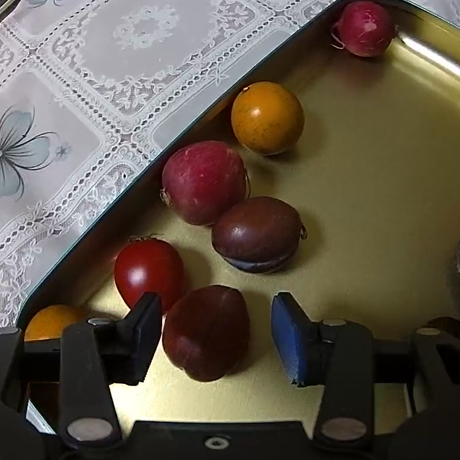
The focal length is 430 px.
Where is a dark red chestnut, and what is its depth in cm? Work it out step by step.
Pixel: (206, 332)
Endpoints: (195, 289), (218, 379)
Size in the image = √((218 - 195)² + (379 - 289)²) = 93 px
Physical size ≈ 4.1 cm
Depth = focal length × physical size / size in the image = 430 × 4.1 / 93 = 19.0 cm
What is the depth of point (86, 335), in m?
0.09
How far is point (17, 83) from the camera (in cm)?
28.8
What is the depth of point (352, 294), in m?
0.21
